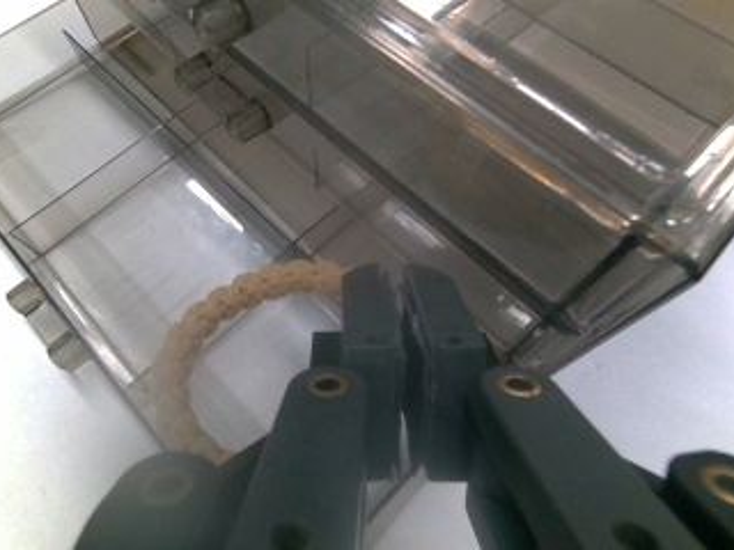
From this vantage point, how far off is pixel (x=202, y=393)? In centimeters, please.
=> Its depth is about 15.9 centimeters.
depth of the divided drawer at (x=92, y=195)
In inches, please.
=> Its depth is about 7.4 inches.
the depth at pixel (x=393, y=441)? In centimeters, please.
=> About 7.4 centimeters from the camera.
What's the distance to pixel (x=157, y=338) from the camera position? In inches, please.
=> It's about 6.5 inches away.
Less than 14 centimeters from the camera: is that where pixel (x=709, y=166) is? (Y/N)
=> Y
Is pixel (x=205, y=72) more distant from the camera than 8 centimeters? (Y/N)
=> Y
